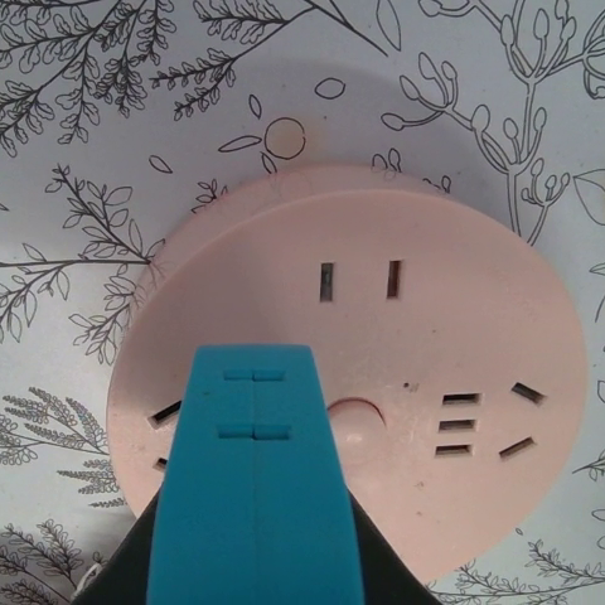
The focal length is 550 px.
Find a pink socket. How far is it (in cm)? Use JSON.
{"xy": [334, 261], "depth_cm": 9.4}
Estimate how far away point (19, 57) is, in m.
0.110
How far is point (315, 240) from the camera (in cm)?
9.2
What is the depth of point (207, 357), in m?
0.084
